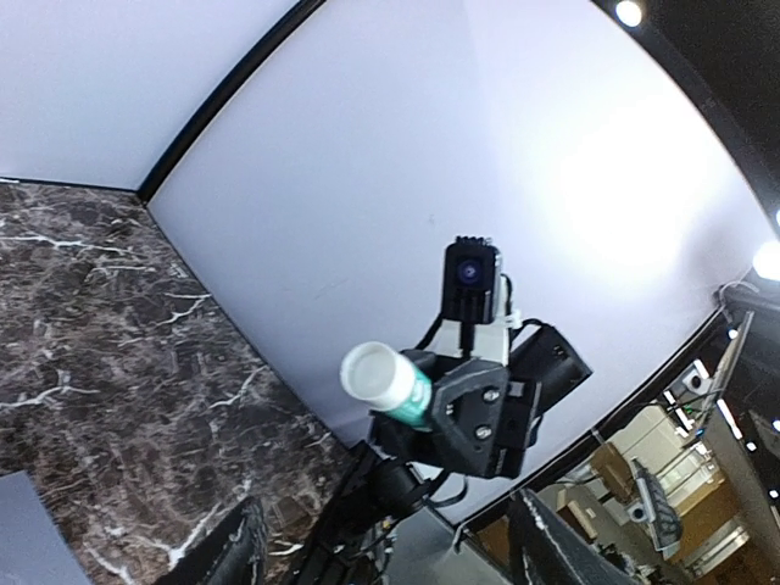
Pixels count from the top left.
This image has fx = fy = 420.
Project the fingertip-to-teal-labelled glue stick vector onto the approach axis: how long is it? Approx. 60 millimeters.
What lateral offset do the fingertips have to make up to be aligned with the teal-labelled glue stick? Left: 3 millimeters.
